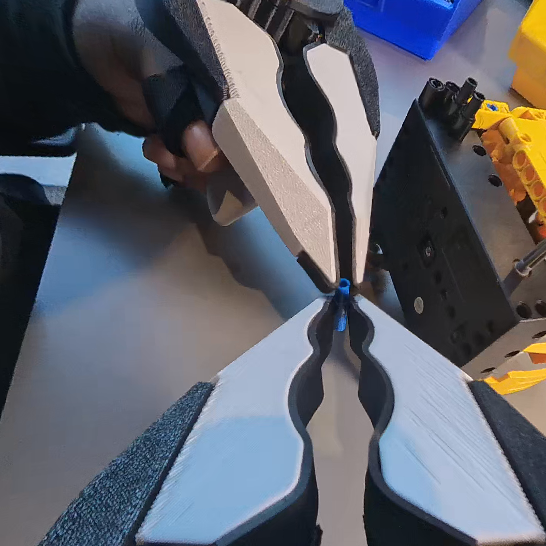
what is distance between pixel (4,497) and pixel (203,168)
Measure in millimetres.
about 143 millimetres
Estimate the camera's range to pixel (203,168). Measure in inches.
about 6.6 inches
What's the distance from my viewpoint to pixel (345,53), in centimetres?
about 18.6 centimetres
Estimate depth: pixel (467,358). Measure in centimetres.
about 13.9 centimetres
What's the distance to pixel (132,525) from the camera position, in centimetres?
about 6.5 centimetres
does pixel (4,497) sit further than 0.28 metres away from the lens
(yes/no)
no
